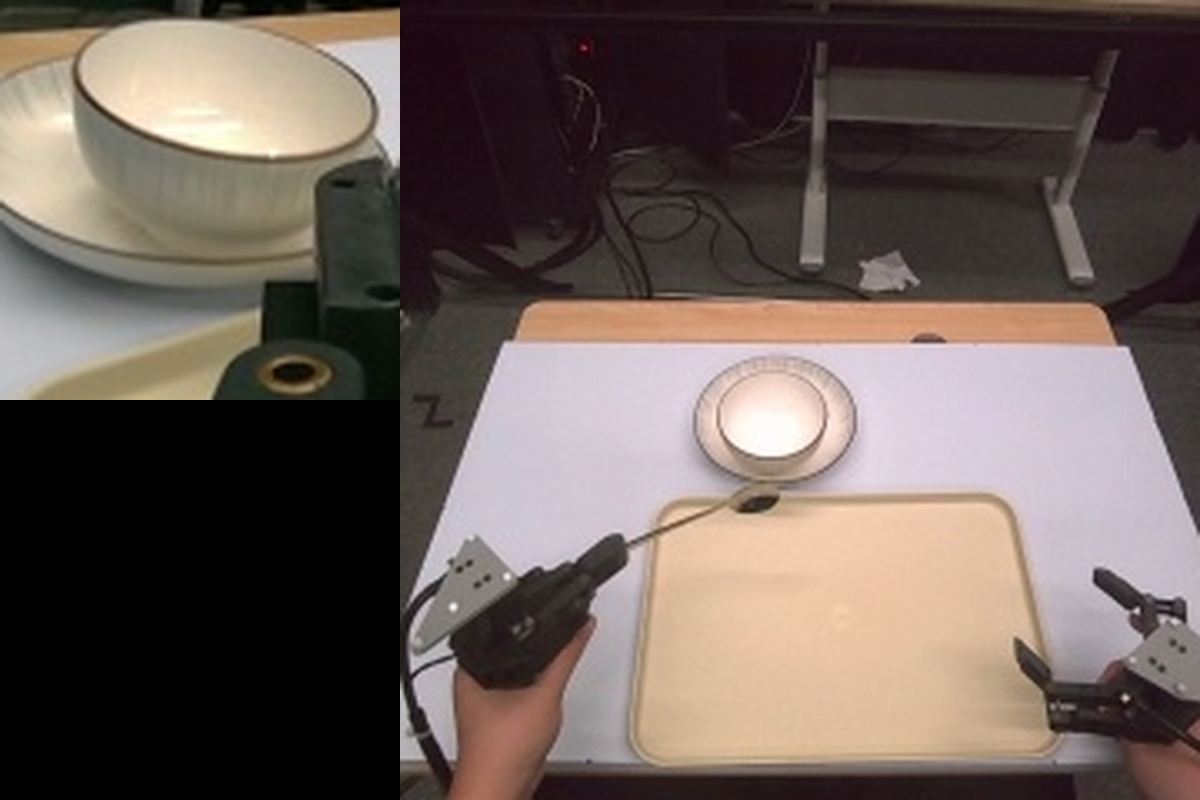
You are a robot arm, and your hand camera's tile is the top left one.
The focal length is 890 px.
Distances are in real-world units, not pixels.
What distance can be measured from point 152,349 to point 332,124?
0.122 m

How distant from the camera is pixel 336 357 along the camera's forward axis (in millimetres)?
73

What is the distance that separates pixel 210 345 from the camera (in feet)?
1.000

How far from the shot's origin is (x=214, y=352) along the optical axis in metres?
0.306

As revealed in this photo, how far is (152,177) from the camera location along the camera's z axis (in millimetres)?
305

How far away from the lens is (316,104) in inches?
14.51

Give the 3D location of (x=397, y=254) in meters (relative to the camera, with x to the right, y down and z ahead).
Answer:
(0.020, 0.006, 0.089)

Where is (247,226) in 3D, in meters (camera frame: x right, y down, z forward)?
(0.017, 0.009, 0.315)

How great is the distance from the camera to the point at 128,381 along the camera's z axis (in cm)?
29.1

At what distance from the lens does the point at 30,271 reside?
1.134ft

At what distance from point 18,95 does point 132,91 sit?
0.069m

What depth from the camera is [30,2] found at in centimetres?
202.9

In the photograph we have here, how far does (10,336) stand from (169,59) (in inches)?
5.26

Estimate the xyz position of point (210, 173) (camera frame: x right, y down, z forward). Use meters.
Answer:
(0.004, -0.009, 0.297)

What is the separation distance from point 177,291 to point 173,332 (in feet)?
0.077

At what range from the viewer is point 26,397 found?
272mm
